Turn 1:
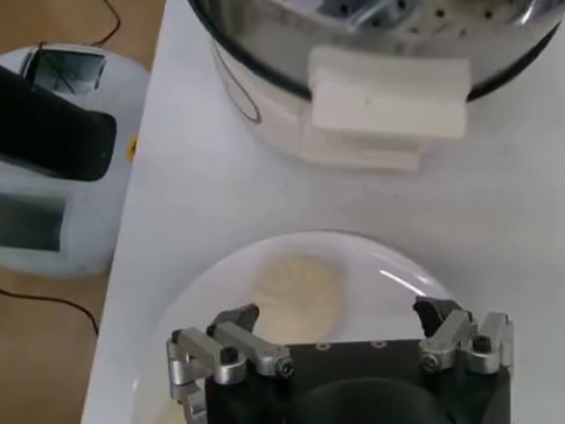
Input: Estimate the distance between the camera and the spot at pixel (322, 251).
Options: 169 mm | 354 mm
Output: 354 mm
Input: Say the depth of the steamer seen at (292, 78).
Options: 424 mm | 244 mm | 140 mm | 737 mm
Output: 244 mm
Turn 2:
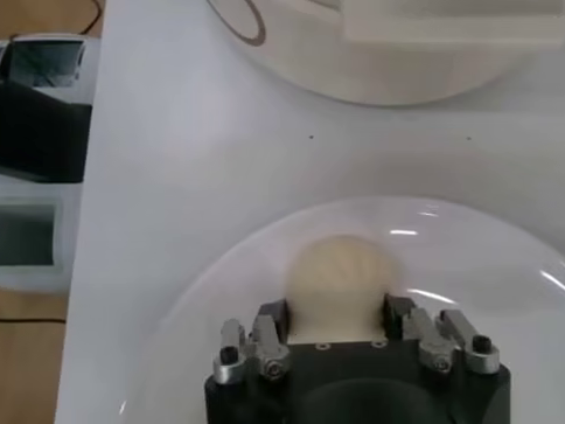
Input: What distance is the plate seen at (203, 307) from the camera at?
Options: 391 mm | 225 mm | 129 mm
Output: 225 mm
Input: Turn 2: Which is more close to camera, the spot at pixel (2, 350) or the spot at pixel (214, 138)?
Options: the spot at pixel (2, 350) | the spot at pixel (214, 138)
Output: the spot at pixel (214, 138)
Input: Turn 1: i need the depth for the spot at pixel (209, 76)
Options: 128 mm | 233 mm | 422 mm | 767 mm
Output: 422 mm
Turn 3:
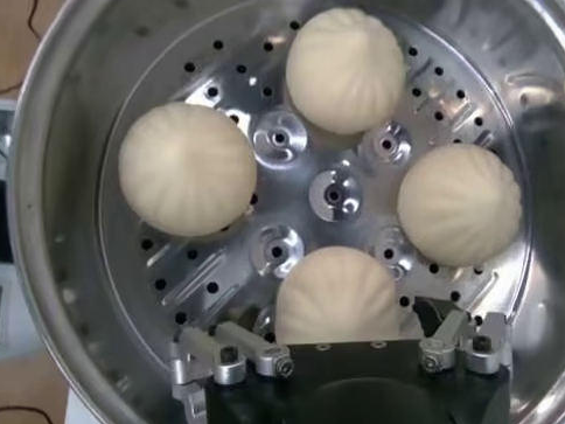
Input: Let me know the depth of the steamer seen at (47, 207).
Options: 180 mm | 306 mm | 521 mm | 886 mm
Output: 180 mm
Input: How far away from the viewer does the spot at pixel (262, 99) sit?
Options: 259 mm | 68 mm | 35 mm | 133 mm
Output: 259 mm
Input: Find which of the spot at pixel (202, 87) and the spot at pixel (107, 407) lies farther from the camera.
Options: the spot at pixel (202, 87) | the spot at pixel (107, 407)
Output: the spot at pixel (202, 87)
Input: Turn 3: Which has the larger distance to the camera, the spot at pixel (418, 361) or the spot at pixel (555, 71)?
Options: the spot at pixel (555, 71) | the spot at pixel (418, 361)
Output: the spot at pixel (555, 71)
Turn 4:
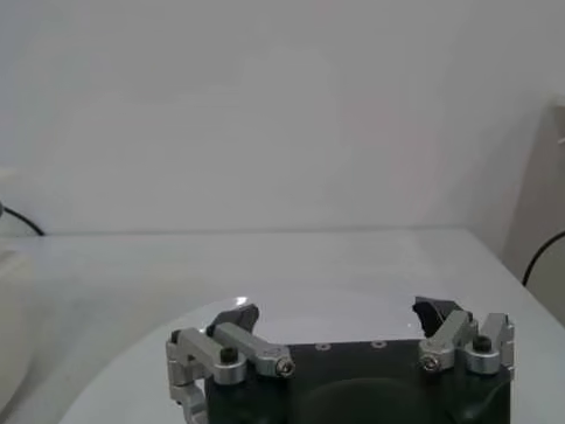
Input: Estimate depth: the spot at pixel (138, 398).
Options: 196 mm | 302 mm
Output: 302 mm
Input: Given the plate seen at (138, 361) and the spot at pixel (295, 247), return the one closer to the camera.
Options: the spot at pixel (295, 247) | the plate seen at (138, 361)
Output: the plate seen at (138, 361)
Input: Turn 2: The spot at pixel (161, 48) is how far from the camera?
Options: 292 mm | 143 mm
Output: 292 mm
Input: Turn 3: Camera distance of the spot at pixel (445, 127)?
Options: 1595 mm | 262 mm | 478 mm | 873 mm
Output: 262 mm
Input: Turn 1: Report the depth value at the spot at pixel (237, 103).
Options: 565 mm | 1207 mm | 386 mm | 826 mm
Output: 386 mm
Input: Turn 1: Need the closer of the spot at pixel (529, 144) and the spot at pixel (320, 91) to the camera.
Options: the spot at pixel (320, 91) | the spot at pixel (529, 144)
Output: the spot at pixel (320, 91)
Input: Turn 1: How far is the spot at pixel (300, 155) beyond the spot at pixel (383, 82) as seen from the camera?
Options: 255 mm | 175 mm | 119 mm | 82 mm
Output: 175 mm
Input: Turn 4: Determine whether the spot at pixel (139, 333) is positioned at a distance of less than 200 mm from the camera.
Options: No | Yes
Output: No
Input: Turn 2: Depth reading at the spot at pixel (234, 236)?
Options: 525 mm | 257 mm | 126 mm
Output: 257 mm
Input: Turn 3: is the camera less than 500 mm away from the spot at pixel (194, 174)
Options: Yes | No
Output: Yes
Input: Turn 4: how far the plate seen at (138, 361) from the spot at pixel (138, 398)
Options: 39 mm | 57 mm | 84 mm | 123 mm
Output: 39 mm
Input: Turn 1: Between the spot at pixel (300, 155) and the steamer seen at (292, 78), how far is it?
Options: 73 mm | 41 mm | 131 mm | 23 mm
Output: 131 mm
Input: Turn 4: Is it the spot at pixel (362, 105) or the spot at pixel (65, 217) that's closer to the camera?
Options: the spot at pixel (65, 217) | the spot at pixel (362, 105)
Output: the spot at pixel (362, 105)
